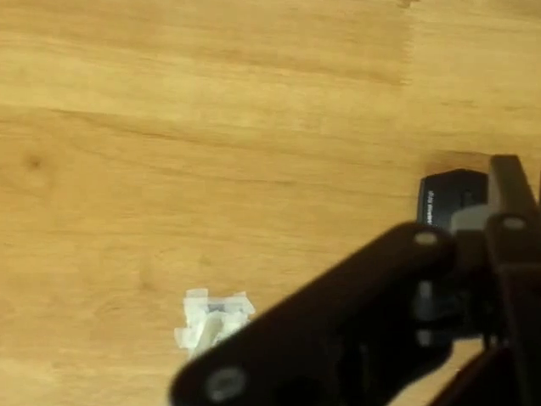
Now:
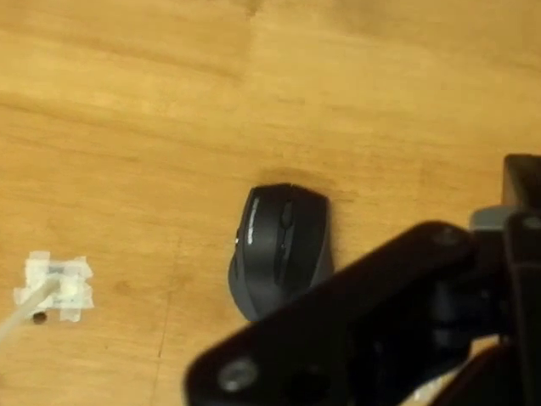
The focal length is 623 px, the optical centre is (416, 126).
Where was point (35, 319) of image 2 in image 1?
hidden
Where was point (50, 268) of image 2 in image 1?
[210, 306]
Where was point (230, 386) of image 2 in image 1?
on the gripper
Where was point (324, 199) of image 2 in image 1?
hidden
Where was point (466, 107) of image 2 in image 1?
out of view
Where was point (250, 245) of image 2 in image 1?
hidden
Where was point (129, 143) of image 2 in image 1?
[280, 166]
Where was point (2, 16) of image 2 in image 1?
[130, 33]
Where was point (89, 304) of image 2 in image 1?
hidden
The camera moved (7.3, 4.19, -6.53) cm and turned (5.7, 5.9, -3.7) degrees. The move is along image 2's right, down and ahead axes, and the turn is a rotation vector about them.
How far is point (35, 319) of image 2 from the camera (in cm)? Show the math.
In image 1: hidden, so can't triangulate
Depth by eye ≈ 41.7 cm
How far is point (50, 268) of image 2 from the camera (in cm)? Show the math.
In image 1: (210, 306)
Lens distortion: small
With the camera's turn undone = (210, 306) rotated by (-5.7, -5.9, 3.7) degrees = (113, 368)
Shift in y = 368 − 268 = 100 px
Pixels from centre = 368 − 126 = 242 px
Depth = (focal length × move down − pixels from centre × move ahead) / shift = (623 × 4.19 − 242 × (-6.53)) / 100 = (2610.37 − (-1580.26)) / 100 = 4190.63 / 100 = 41.9 cm
